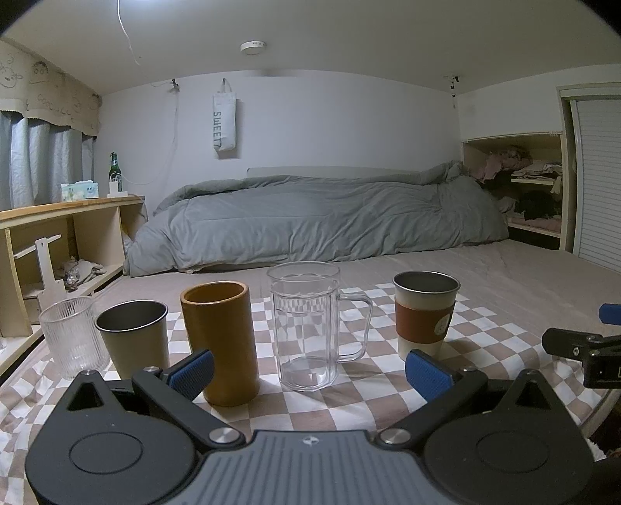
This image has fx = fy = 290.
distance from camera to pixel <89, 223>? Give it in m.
0.972m

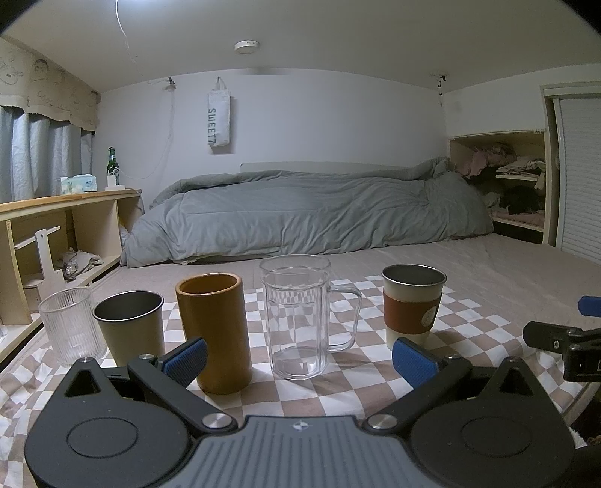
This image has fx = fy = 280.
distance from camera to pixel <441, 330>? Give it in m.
0.386m

